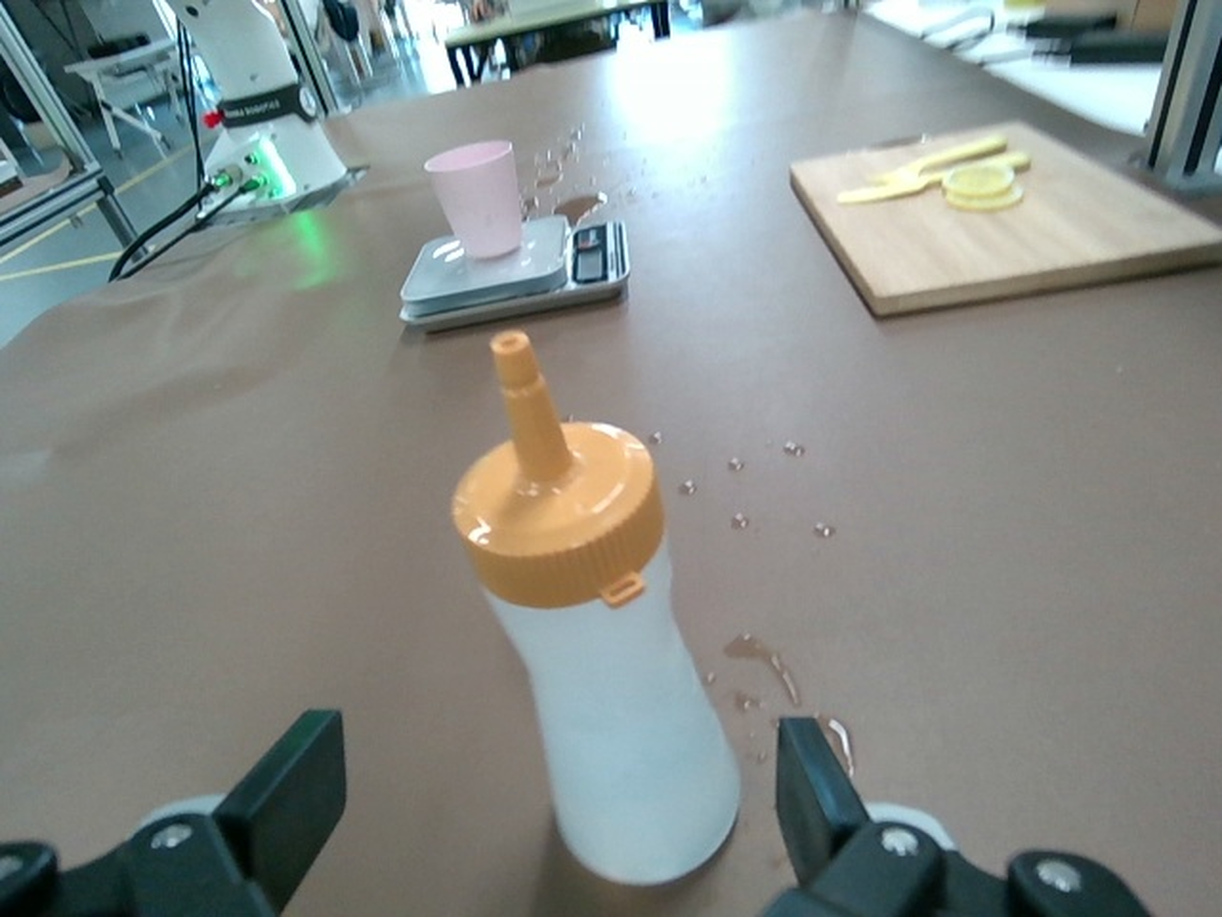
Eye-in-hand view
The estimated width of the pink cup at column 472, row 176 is 0.06m.
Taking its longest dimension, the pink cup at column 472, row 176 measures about 0.10m.
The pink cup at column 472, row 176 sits 0.61m from the camera.
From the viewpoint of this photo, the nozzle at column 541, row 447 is 0.18m away.
